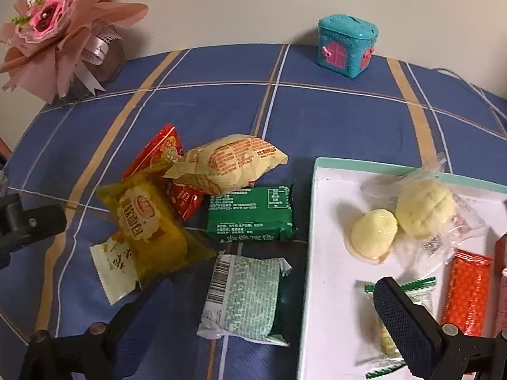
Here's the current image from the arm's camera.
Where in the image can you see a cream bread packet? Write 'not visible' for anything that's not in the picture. (227,164)
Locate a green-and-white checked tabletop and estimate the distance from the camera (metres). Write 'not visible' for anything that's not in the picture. not visible
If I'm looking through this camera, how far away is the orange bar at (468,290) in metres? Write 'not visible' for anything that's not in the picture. The range from the camera to the orange bar at (468,290) is 0.159 m.
